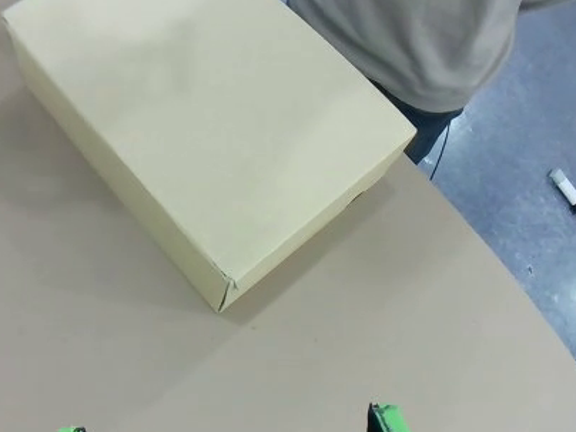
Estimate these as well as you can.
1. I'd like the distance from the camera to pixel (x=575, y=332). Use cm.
~157.3 cm
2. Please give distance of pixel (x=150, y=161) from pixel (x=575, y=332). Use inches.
~65.9 in
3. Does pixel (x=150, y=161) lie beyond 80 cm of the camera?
no
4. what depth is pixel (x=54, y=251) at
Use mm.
~462 mm
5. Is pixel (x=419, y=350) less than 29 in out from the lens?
yes
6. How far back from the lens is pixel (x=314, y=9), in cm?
~74.0 cm
